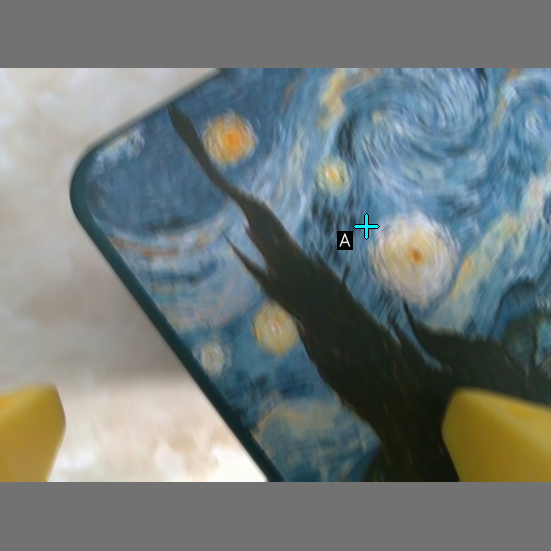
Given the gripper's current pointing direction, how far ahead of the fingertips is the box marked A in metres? 0.024
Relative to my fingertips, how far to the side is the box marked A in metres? right: 0.028
